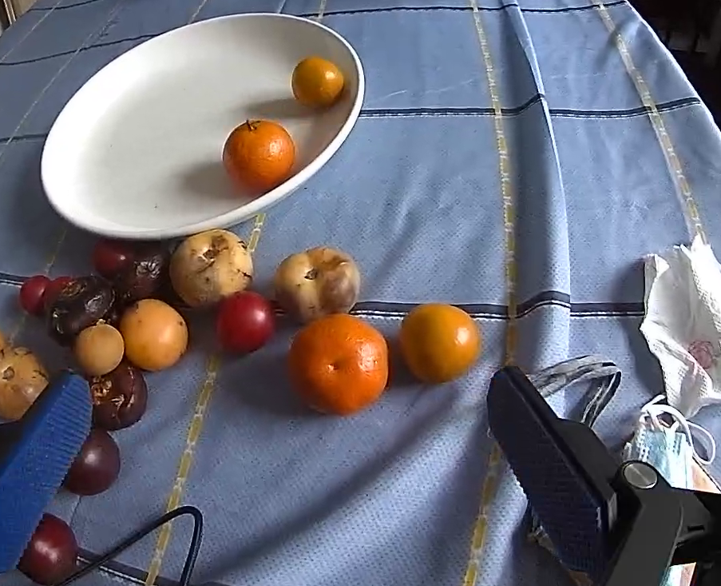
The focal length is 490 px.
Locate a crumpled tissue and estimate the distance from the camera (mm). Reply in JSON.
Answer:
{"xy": [699, 320], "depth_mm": 229}

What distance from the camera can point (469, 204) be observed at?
29.9cm

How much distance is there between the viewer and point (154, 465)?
23.2cm

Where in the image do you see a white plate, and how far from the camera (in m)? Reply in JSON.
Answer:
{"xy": [144, 137], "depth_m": 0.352}

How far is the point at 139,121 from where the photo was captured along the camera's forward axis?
14.34 inches

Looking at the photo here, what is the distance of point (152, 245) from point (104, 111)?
184 mm

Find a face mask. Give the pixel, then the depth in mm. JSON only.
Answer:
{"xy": [663, 448], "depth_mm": 178}

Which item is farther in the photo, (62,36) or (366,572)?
(62,36)

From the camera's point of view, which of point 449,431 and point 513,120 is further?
point 513,120

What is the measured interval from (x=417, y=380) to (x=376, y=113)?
0.673 ft

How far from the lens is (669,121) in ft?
1.006

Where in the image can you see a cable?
(186, 571)

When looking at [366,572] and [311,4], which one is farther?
[311,4]

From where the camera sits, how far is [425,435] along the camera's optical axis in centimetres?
22.8

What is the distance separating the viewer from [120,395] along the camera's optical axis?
0.764 feet

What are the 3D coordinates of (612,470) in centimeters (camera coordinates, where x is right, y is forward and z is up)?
(4.8, 8.0, -3.4)

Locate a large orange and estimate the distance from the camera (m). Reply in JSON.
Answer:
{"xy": [338, 364], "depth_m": 0.215}

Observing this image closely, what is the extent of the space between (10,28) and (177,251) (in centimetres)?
67.3

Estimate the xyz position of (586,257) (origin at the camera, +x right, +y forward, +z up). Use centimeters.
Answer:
(13.5, 27.1, 1.8)

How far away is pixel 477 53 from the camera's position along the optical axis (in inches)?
14.88

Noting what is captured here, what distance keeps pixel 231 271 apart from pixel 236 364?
51 mm

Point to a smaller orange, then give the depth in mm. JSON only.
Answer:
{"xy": [440, 342], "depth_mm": 222}

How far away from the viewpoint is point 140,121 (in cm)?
36.3
